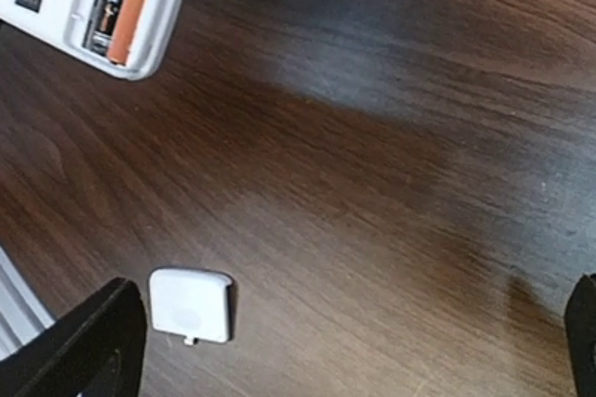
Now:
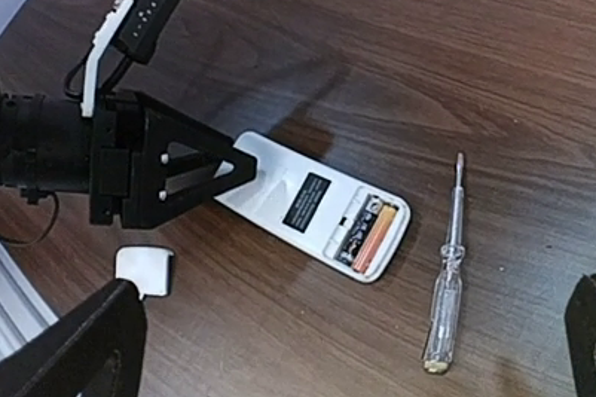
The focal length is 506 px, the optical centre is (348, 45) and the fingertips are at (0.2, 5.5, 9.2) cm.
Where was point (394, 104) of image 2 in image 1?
[556, 59]
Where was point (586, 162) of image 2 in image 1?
out of view
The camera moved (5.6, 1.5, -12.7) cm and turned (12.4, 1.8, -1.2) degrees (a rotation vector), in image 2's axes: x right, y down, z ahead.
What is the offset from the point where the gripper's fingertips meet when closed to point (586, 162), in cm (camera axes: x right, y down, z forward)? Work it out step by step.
In image 1: out of view, so can't triangulate
Depth by eye ~ 27.4 cm
Right of the camera ~ 14.2 cm
Down from the camera ~ 7.0 cm
From the fingertips = (right, down, depth) - fingertips = (14.2, 7.0, 27.4) - (0.2, 5.5, 9.2) = (14.0, 1.5, 18.2) cm
Between the fingers? no
